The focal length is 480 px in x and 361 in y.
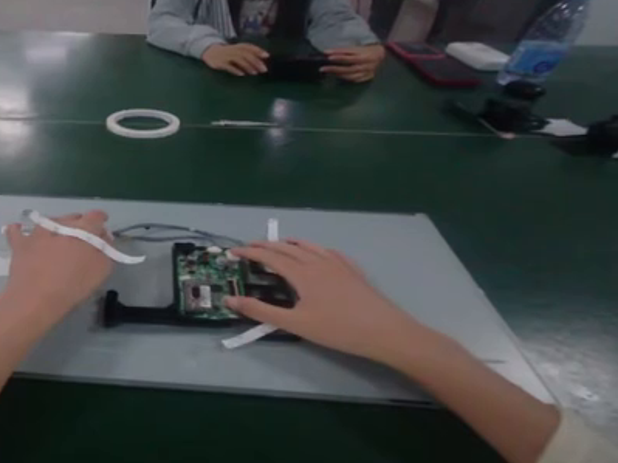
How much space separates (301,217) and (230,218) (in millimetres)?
71

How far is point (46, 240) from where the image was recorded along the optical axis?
0.312m

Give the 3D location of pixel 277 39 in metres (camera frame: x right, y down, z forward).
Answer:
(-0.084, -0.633, 1.234)

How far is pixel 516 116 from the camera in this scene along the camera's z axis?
853 mm

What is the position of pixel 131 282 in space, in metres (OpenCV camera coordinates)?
(-0.139, 0.056, 0.366)

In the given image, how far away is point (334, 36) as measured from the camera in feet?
3.691

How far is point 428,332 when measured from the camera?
34.8 centimetres

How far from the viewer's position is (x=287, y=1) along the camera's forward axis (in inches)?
47.82

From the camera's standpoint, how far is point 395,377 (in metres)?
0.353

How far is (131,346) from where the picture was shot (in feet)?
1.048

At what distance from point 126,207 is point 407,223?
28.5 centimetres

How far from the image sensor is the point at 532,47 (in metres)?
1.056

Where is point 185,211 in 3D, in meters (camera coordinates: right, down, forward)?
(-0.124, -0.026, 0.486)

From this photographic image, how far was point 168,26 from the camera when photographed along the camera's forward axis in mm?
986
